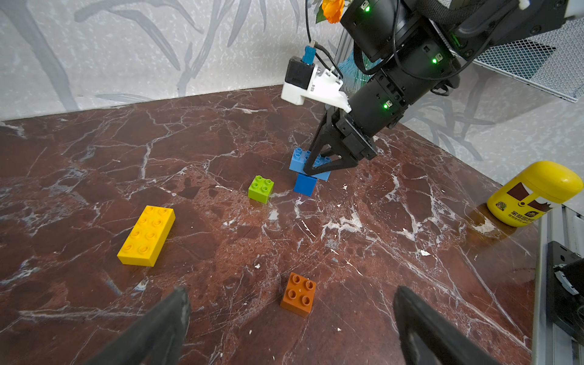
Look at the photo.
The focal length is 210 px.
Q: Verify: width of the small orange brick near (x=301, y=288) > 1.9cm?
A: Yes.
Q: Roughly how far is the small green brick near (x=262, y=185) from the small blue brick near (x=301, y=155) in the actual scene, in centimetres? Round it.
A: 8
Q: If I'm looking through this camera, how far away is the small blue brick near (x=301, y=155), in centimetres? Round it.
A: 33
